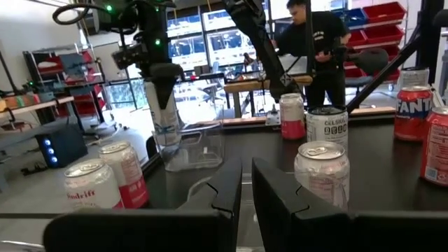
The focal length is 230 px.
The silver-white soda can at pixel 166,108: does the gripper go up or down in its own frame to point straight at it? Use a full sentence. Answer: In the gripper's frame, the vertical direction toward the silver-white soda can at pixel 166,108 is down.
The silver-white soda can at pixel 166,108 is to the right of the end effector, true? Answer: No
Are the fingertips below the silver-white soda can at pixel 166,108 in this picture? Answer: Yes.
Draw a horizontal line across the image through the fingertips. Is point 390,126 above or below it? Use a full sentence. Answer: Point 390,126 appears above the fingertips in the image.
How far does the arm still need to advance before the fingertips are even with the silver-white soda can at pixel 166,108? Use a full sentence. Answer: The silver-white soda can at pixel 166,108 lies ahead of the gripper tips, along the gripper axis, by 15.6 inches.
